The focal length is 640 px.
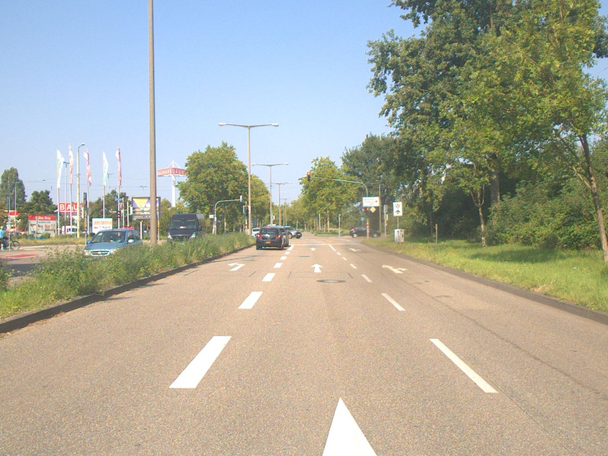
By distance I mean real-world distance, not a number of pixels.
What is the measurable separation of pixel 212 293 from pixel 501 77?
10.4 m

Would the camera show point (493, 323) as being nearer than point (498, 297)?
Yes

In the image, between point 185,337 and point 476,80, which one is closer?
point 185,337

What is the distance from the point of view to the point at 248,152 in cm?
5716

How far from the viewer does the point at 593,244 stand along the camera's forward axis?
24.3m

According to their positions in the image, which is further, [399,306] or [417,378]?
[399,306]

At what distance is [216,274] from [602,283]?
11.3 metres

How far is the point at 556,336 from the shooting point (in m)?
9.05

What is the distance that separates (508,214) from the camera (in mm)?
38302

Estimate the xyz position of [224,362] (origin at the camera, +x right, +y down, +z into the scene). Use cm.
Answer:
(-90, 144, 719)

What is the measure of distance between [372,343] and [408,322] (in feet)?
6.49

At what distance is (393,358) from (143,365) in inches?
112

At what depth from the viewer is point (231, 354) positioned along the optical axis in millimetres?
7692

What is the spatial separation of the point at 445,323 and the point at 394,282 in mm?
7402

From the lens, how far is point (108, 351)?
7569 mm

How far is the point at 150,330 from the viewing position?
30.3ft

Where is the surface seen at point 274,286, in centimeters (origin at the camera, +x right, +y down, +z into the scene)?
(-75, 141, 1606)

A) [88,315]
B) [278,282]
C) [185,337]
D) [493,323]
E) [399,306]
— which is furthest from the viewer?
[278,282]

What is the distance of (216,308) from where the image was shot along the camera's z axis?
38.5 ft

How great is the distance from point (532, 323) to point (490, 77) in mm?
10890

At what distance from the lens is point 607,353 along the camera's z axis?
7.85 m

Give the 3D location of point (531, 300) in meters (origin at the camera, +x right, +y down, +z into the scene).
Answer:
(4.84, 1.47, 13.53)

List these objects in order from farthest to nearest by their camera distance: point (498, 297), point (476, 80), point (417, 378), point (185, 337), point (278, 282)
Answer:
point (476, 80) > point (278, 282) > point (498, 297) > point (185, 337) > point (417, 378)
